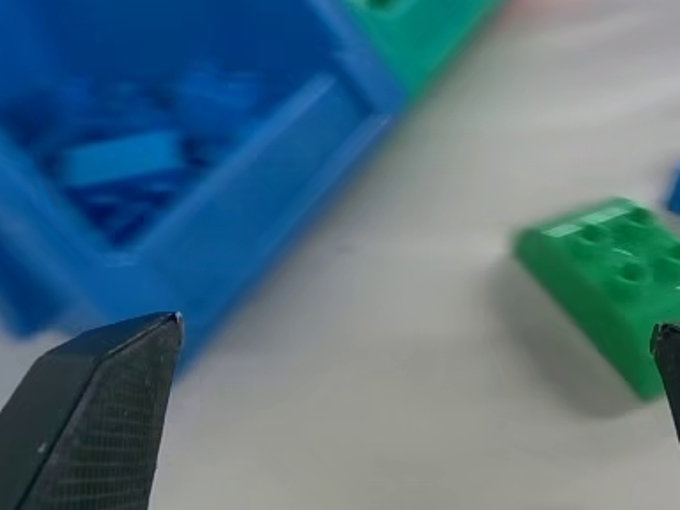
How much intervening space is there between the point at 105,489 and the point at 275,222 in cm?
12.2

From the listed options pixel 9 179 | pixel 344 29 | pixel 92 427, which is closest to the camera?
pixel 92 427

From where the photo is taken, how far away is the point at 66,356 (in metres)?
0.078

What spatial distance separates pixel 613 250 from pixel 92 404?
0.509ft

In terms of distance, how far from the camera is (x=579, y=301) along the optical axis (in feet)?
0.615

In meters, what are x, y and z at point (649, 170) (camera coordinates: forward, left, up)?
(0.237, -0.106, 0.029)

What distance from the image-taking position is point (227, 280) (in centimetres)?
17.7

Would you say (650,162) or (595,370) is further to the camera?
(650,162)

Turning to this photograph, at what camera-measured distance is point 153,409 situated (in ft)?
0.296

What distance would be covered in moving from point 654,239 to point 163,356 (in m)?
0.147

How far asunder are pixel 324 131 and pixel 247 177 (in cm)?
3.3

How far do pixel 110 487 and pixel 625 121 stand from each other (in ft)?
0.784

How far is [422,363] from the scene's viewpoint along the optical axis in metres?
0.185

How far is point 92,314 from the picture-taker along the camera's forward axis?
159mm

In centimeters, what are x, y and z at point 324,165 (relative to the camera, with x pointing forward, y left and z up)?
(20.4, 0.4, 2.5)

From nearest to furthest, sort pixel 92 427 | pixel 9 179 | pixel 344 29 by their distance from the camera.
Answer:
1. pixel 92 427
2. pixel 9 179
3. pixel 344 29

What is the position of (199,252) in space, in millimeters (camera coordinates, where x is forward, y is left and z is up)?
(172, 34, 0)

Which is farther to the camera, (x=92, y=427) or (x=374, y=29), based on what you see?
(x=374, y=29)

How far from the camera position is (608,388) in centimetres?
17.3

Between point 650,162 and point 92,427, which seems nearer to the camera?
point 92,427

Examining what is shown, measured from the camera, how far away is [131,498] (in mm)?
80

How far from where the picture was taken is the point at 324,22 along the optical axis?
20.8cm
